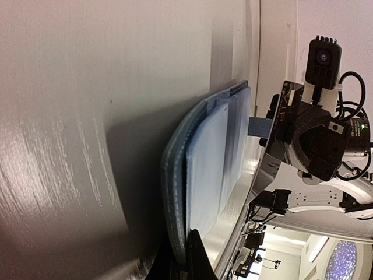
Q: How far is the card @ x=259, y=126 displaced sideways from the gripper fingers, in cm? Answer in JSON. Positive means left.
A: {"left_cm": -8.3}
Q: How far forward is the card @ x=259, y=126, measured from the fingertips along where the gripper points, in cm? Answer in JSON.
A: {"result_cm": 12.3}
